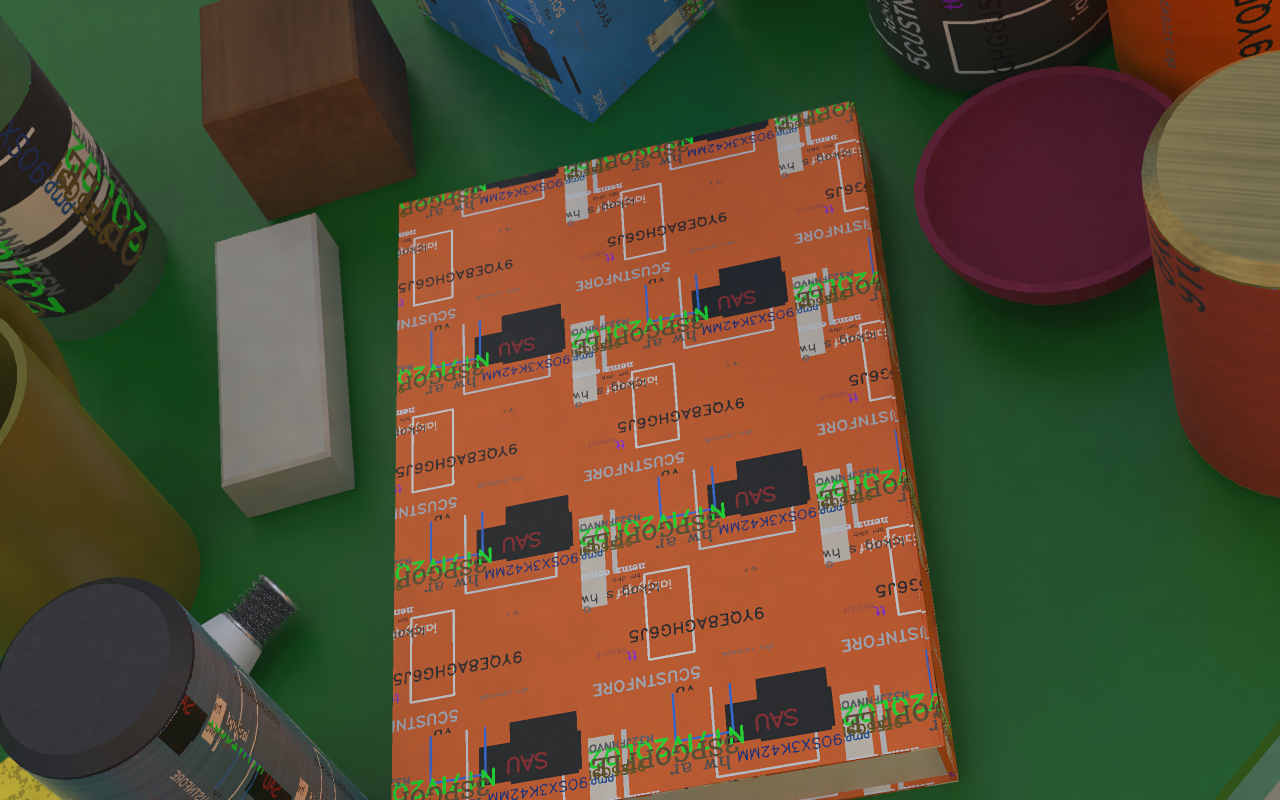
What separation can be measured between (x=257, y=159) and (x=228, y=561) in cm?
14.1

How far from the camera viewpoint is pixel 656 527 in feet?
2.09

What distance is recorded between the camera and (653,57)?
766 mm

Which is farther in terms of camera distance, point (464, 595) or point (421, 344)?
point (421, 344)

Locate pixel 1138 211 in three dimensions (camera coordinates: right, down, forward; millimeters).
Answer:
(151, -57, 674)

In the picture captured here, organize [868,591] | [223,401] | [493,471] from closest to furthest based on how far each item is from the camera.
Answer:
1. [868,591]
2. [493,471]
3. [223,401]

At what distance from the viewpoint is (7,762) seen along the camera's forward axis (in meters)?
0.65

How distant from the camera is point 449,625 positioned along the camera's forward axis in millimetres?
639

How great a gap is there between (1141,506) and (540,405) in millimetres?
180

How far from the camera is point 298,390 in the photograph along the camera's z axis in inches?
27.73

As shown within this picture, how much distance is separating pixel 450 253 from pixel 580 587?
0.449ft

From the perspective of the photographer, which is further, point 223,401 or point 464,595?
point 223,401

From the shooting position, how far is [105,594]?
539 mm

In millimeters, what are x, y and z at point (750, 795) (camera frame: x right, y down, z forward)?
(30, 107, 601)

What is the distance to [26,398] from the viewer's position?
2.018ft

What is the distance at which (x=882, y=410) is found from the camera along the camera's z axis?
0.64m

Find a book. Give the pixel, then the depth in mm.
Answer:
(660,484), 645 mm

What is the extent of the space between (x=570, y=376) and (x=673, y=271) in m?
0.05
